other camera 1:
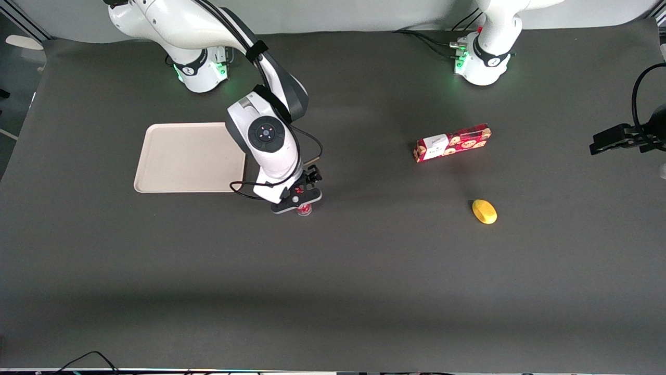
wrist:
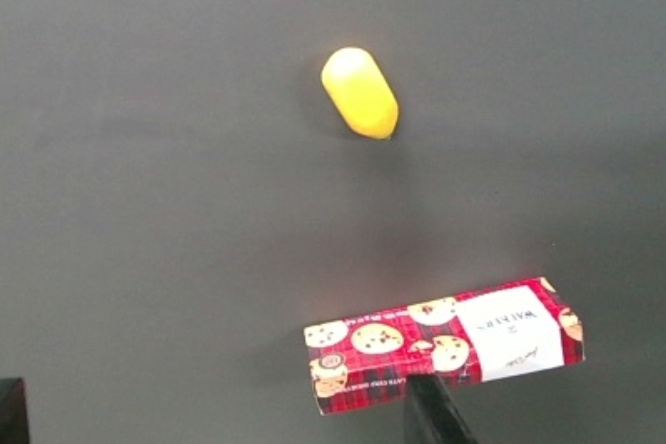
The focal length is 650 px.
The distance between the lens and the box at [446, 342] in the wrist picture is 57.8cm.
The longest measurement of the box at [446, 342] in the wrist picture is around 24.1cm.
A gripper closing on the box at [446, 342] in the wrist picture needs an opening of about 7.7cm.
